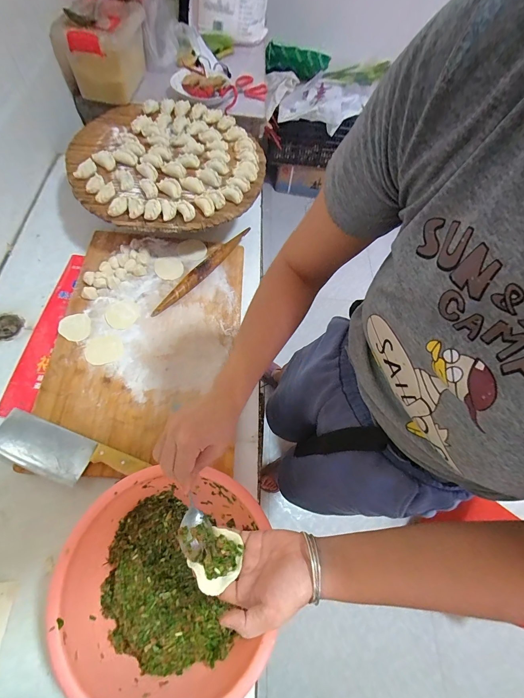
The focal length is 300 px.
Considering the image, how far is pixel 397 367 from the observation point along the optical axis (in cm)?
28.4

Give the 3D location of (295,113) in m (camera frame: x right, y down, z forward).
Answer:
(0.161, -1.210, 1.673)

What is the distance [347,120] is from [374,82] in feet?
0.764

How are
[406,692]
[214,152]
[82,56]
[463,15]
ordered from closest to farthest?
[463,15], [214,152], [82,56], [406,692]

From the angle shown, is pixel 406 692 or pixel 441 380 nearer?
pixel 441 380

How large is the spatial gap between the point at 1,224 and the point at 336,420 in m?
1.338

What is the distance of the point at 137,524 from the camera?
1.385ft

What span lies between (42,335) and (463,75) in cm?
72.0

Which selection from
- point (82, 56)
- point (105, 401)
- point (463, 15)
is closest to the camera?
point (463, 15)

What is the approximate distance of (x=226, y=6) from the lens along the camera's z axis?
1.095 m

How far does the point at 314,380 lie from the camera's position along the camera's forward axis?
1.616 feet

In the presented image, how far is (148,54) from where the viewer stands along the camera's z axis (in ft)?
3.242

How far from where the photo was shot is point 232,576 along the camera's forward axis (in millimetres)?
304

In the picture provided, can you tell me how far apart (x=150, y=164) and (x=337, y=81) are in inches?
61.14

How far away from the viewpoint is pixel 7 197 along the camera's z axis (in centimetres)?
100.2

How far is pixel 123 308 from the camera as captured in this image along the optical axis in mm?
637

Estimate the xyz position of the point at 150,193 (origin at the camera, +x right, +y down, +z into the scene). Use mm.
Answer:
(-247, -331, 659)

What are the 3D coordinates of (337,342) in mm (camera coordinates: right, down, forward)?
(118, -4, 483)

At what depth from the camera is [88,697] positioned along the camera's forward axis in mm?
296

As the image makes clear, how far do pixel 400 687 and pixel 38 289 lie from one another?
5.879 feet

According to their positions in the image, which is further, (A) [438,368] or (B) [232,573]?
(B) [232,573]

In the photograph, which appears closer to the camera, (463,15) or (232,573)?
(463,15)

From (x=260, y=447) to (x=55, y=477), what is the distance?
358mm
